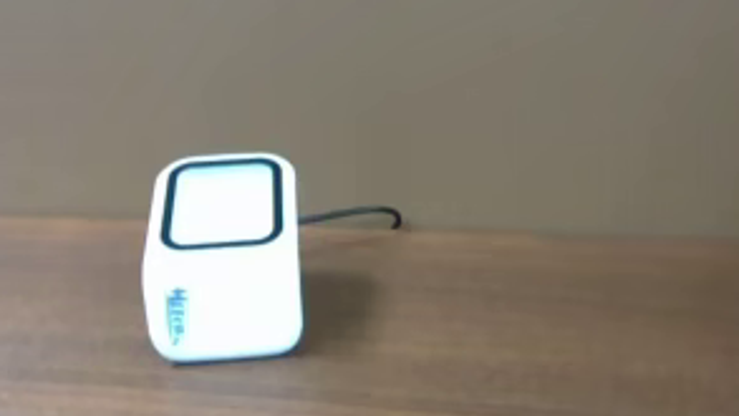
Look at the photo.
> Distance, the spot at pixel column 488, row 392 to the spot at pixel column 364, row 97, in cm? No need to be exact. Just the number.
26
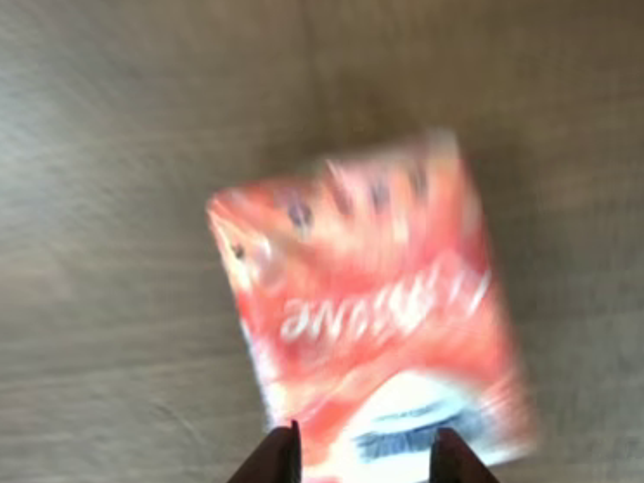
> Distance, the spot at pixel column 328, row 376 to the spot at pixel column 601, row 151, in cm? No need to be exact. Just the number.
9
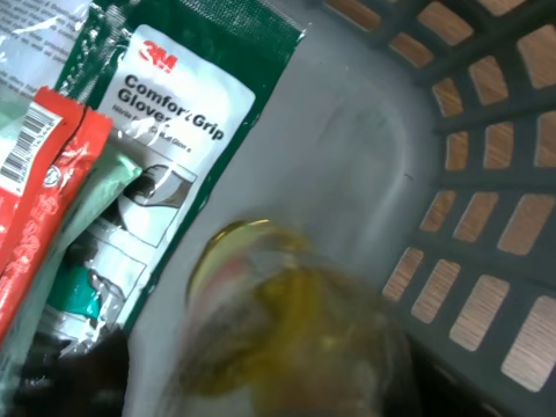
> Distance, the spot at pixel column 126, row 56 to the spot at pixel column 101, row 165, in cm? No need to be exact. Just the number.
5
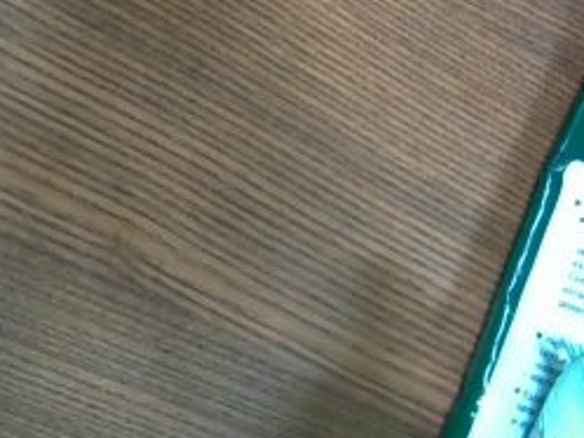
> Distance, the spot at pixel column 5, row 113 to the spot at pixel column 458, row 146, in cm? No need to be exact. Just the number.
12
